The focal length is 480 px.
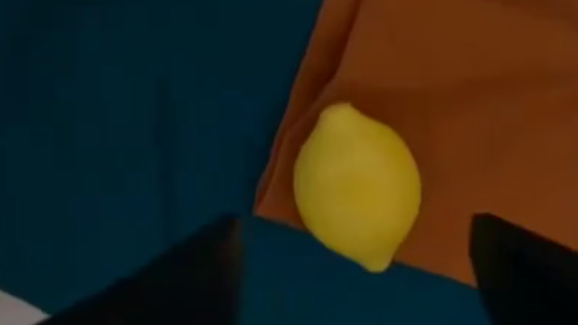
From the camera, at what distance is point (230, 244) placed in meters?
0.093

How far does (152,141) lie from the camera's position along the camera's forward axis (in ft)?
0.604

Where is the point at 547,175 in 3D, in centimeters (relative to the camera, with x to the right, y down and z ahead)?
(10.9, 0.5, 19.4)

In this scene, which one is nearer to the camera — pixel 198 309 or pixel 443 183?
pixel 198 309

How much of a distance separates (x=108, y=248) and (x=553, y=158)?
0.610ft

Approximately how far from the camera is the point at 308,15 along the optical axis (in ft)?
0.576

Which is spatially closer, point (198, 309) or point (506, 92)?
point (198, 309)

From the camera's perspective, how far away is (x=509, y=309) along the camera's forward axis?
0.286ft

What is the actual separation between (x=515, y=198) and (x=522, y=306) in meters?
0.126

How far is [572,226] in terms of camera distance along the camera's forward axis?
200 millimetres

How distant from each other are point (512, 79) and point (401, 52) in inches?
1.86

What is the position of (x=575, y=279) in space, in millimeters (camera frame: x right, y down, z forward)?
(43, 18, 70)

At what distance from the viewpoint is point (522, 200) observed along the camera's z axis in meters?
0.196

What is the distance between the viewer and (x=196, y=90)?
0.180m

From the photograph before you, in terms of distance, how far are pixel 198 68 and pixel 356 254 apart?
0.091 m

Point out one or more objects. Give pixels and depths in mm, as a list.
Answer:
- lemon [356,188]: 169 mm

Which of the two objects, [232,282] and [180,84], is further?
[180,84]

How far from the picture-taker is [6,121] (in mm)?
180
